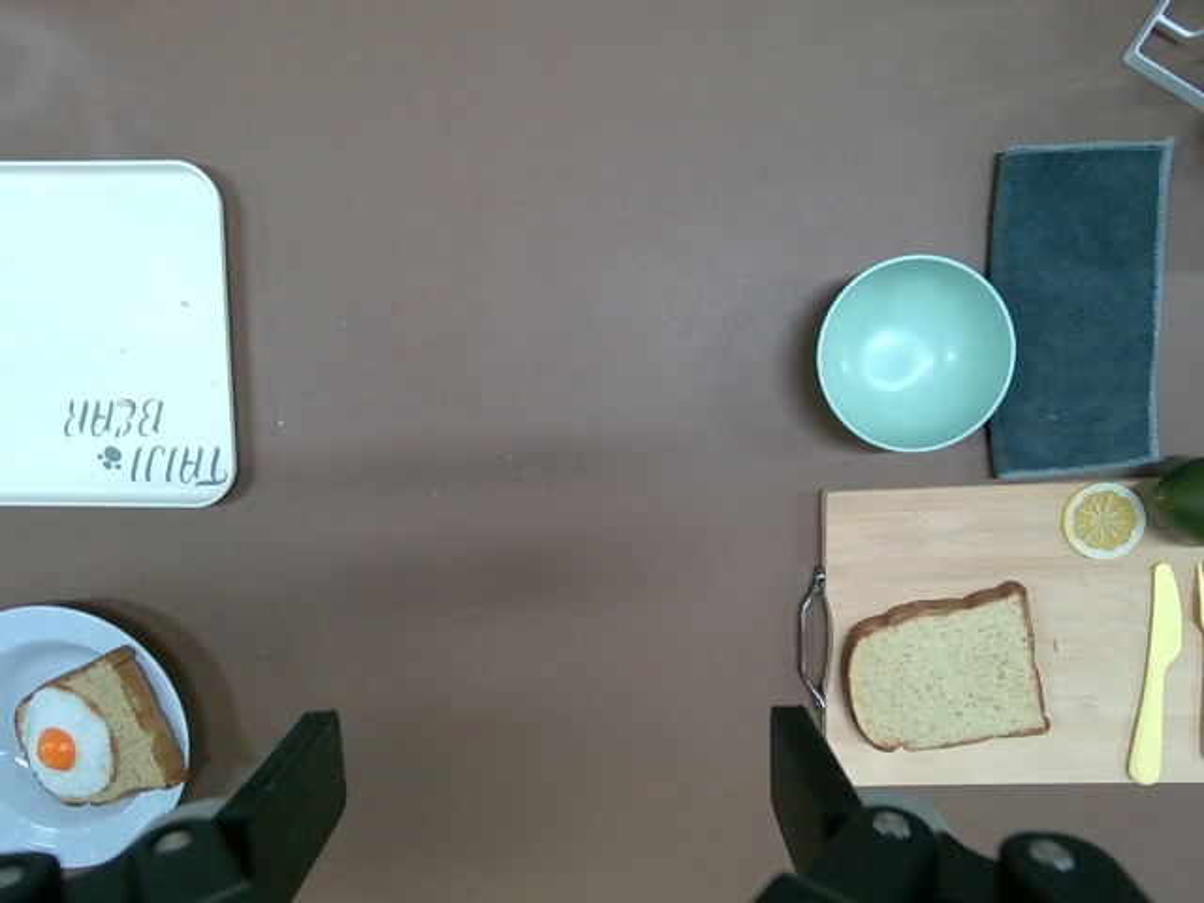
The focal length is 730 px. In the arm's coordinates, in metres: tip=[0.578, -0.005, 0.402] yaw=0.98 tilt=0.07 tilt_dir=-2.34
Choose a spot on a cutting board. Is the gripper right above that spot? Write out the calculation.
Cutting board: pixel (896, 544)
Where the gripper would land: (622, 477)
Gap right in the image ≈ 0.207 m
Gap up in the image ≈ -0.052 m
Image right, in the arm's axes = (cos(yaw), sin(yaw)) = (cos(0.98), sin(0.98)) = (0.557, 0.830)
Image up, in the arm's axes = (-sin(yaw), cos(yaw)) = (-0.830, 0.557)
Move = gap right × image right + gap up × image up = 0.207 × (0.557, 0.830) + (-0.052) × (-0.830, 0.557) = (0.158, 0.143) m
New position = tip + move = (0.578, -0.005) + (0.158, 0.143) = (0.736, 0.138) m
Length of the move = √(0.158² + 0.143²) = 0.213 m
Lined up (within 0.02 m)? 0.213 ≥ 0.02, so no
